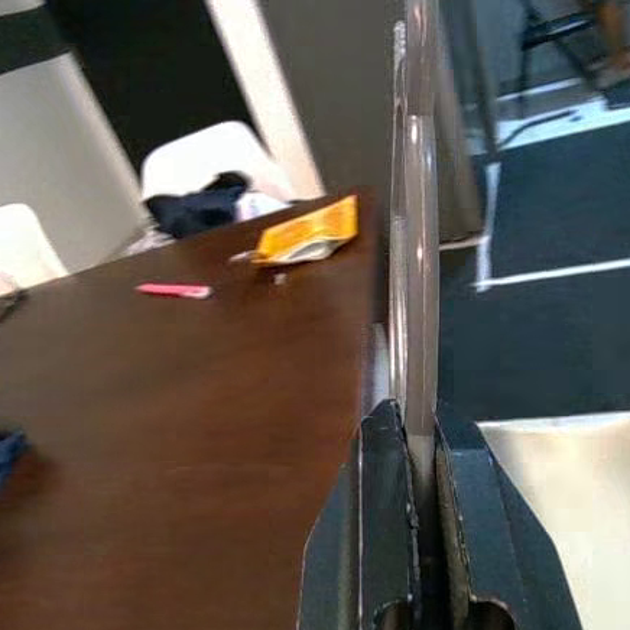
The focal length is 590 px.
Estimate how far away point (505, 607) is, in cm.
6.3
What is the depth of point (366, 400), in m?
0.413
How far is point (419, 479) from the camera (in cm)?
8.5
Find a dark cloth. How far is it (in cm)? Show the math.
Position in the image: (182, 216)
Edges: (157, 220), (246, 191)
Span in the image = √((246 − 157)² + (220 − 191)²) = 94 px
True span ≈ 18.3 cm
Depth = focal length × true span / span in the image = 590 × 18.3 / 94 = 114.9 cm
